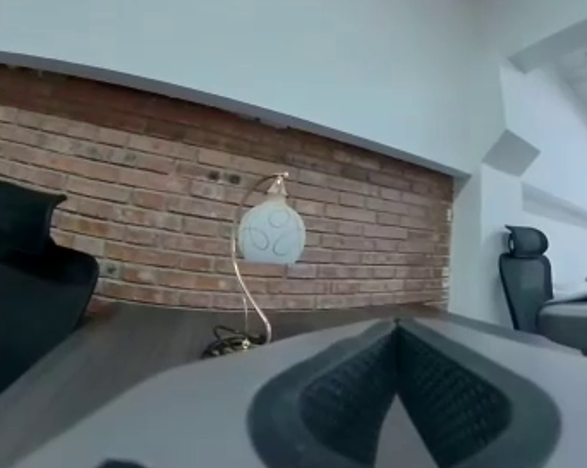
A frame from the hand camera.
Guess how far the point at [217, 69] is from the lens. I need it in centimeters. Round it.
=> approx. 75 centimetres
What distance is the point at [440, 206] from the camera at? I need it in centimeters. Round it.
=> approx. 112 centimetres
the camera and the point at [284, 162] more than 40 centimetres apart?
=> yes
Estimate depth: the point at [417, 232]. I need it in centimeters. Round it.
=> approx. 109 centimetres
What's the depth to the point at [308, 203]? I need it in centimeters. Round it.
=> approx. 97 centimetres
The point at [459, 294] and the point at [440, 206]: distance? I need it in centimeters. Round it.
=> approx. 46 centimetres
I want to know how far the point at [498, 186] is from the camera. I need it in centimeters. Round it.
=> approx. 100 centimetres
Please tell me the depth of the point at [459, 294] as seen from the camera. I need it in centimeters. Round it.
=> approx. 108 centimetres
